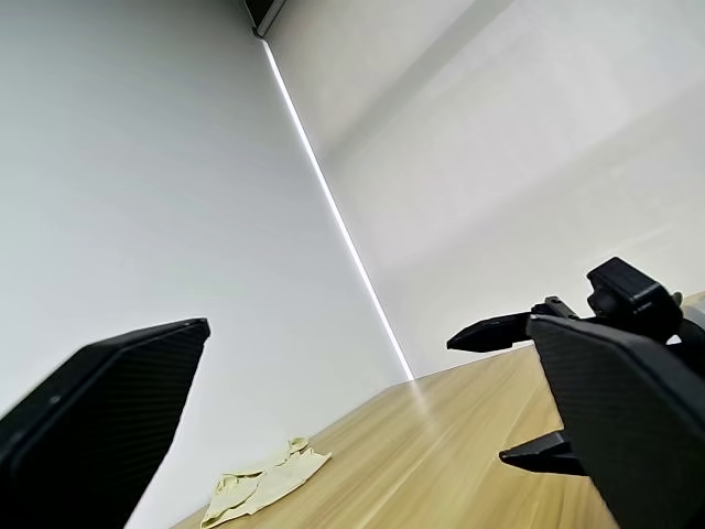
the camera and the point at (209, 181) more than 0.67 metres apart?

yes

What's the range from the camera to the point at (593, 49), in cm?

about 68.9 centimetres

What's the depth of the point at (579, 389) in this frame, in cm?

about 7.3 centimetres

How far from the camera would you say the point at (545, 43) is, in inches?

about 29.1 inches

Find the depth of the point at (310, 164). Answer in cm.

about 115.4 centimetres

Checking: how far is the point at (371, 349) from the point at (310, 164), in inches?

about 26.2 inches

